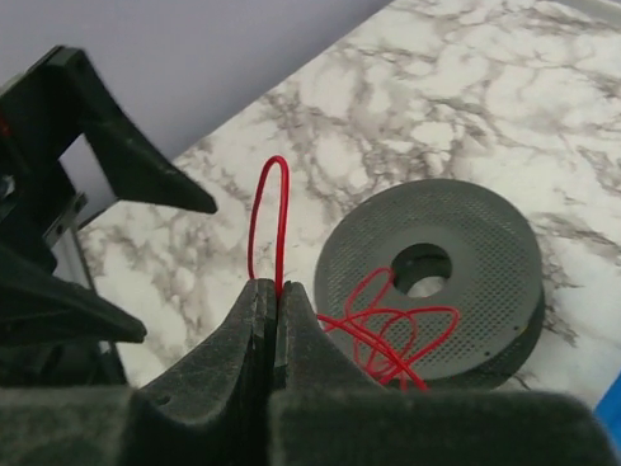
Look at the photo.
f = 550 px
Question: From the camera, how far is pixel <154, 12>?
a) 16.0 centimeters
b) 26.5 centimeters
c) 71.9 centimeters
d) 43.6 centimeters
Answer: c)

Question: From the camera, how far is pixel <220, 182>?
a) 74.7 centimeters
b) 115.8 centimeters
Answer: a)

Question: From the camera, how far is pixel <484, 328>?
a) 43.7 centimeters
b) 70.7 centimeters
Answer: a)

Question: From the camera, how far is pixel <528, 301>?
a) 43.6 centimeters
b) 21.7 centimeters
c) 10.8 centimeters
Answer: a)

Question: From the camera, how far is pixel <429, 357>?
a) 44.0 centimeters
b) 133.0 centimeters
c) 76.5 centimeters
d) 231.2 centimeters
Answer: a)

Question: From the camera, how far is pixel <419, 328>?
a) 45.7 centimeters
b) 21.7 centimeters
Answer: a)

